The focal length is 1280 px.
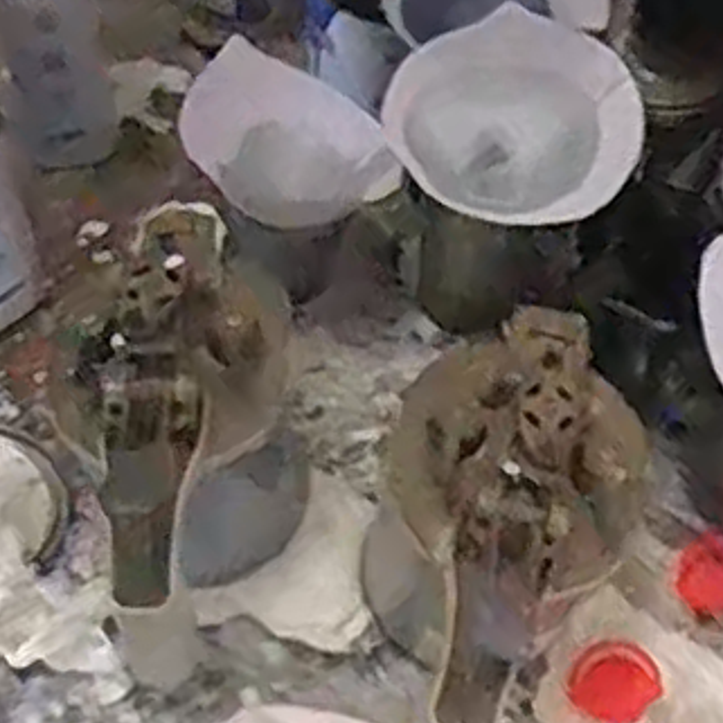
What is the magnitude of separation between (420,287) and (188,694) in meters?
0.26

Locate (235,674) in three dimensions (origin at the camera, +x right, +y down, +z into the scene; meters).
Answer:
(-0.063, 0.155, 0.641)

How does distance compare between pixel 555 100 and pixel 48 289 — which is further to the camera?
pixel 48 289

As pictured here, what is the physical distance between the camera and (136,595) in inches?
20.63

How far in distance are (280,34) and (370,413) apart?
28.0 cm

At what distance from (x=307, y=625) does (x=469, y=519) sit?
0.16m

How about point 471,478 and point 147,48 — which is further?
point 147,48

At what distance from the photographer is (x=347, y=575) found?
26.06 inches

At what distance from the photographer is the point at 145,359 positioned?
532mm

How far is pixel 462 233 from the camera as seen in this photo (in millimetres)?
729

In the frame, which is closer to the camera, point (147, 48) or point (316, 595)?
point (316, 595)

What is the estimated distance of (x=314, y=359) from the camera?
0.74 meters

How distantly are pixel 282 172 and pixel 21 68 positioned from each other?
163mm

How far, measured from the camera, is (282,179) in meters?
0.73

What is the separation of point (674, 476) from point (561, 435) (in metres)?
0.24

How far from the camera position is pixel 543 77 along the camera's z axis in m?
0.64

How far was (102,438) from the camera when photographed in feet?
1.75

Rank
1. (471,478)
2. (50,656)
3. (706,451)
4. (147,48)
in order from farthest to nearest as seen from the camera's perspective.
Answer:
(147,48), (706,451), (50,656), (471,478)

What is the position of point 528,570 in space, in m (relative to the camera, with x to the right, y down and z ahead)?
(0.066, 0.082, 0.510)

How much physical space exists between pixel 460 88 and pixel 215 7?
10.04 inches

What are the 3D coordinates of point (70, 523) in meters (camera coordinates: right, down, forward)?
(-0.153, 0.085, 0.676)

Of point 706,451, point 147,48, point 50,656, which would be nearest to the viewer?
point 50,656

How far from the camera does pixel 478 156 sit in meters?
0.67
